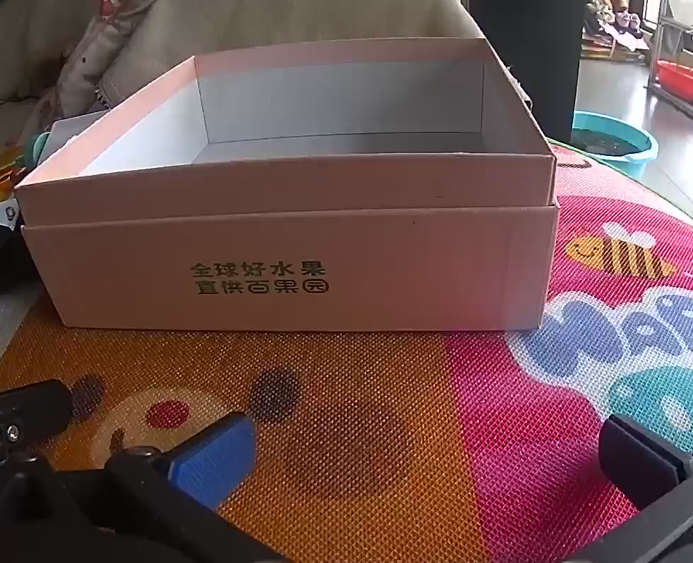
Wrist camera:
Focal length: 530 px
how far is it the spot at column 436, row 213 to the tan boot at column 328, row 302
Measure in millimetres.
This image doesn't seem to have a tan boot in it.
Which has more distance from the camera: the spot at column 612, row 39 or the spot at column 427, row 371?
the spot at column 612, row 39
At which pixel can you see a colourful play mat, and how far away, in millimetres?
column 490, row 384, 165 millimeters
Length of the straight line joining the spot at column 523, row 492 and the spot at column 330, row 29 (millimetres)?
413 millimeters
